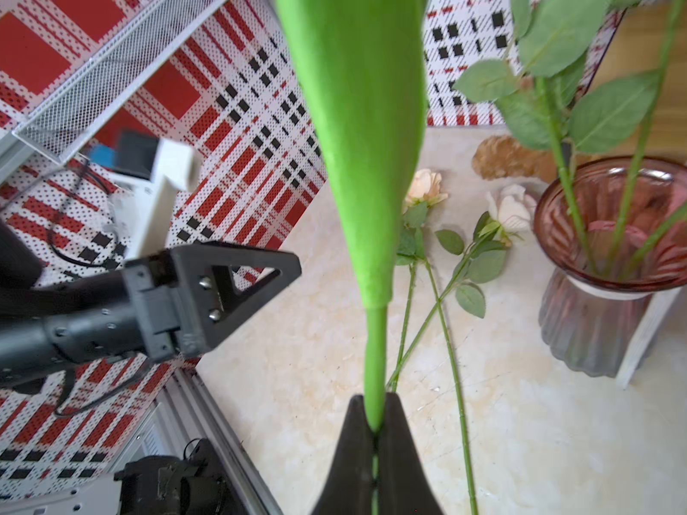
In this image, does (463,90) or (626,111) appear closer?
(626,111)

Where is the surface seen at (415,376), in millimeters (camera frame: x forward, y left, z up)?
(406, -105, -158)

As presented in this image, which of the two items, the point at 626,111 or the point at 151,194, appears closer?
the point at 626,111

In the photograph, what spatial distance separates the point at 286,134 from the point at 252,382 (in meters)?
0.545

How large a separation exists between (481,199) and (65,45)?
27.33 inches

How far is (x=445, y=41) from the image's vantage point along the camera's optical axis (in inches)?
20.28

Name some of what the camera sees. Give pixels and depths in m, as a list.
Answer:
- tulip stem [375,348]: 0.067 m

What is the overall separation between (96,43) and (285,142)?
360 mm

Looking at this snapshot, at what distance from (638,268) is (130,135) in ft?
1.242

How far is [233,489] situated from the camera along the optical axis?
18.40 inches

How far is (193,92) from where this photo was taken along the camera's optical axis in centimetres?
59.6

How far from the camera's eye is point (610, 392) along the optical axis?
0.282m

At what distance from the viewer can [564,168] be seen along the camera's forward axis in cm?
18.8

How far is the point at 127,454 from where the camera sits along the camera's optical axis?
654mm

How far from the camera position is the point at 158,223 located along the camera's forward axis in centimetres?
22.4

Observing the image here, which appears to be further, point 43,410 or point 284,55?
point 284,55

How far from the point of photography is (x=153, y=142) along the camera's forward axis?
0.715 ft

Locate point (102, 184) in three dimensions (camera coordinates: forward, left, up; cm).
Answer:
(53.7, 40.9, 11.8)
